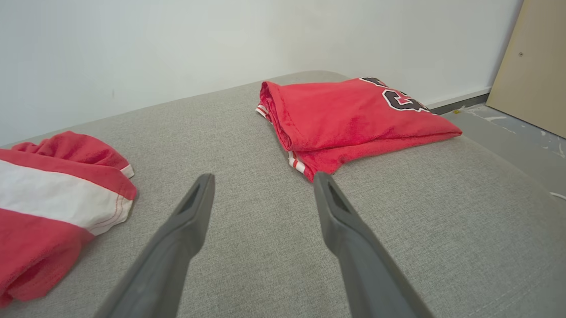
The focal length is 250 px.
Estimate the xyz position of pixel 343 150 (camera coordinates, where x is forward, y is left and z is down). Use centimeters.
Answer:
(25.6, -6.2, -0.9)

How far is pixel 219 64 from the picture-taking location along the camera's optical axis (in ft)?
2.03

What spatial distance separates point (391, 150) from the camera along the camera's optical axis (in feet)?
0.89

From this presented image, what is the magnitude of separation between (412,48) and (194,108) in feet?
2.32

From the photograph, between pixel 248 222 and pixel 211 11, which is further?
pixel 211 11

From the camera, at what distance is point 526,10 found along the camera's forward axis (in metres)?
0.81

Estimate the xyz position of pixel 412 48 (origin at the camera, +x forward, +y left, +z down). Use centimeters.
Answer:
(78.2, -39.6, -33.7)

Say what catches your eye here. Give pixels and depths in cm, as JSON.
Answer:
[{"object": "folded red jersey", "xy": [353, 114], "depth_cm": 27.8}]

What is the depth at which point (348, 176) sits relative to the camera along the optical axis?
24.7cm

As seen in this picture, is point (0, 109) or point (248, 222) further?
point (0, 109)

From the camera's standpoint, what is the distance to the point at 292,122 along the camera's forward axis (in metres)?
0.27

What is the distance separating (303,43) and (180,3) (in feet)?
1.00

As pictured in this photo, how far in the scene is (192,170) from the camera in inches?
10.26

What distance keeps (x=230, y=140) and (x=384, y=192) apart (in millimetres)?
184

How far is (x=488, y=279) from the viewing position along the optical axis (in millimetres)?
171

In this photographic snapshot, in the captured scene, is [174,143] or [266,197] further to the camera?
[174,143]

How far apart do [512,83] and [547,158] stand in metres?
0.33

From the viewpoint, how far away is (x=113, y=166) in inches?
9.54
